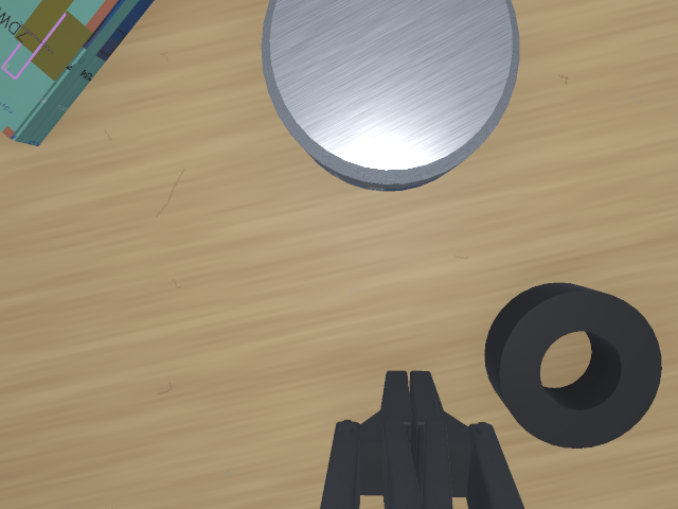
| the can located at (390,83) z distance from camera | 110 millimetres. |
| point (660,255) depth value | 136 millimetres. |
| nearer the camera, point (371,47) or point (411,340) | Point (371,47). |
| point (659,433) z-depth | 142 millimetres. |
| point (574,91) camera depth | 135 millimetres. |
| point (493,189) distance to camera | 142 millimetres. |
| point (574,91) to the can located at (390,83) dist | 87 millimetres. |
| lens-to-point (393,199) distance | 147 millimetres. |
